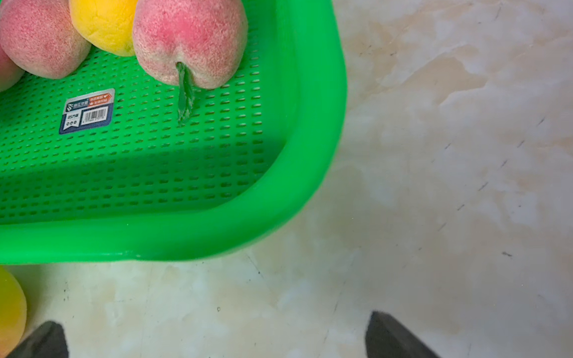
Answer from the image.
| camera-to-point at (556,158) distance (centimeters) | 21 |
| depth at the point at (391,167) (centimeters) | 22 |
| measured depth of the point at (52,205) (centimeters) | 24 |
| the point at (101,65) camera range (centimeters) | 28 |
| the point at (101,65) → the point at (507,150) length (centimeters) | 31 |
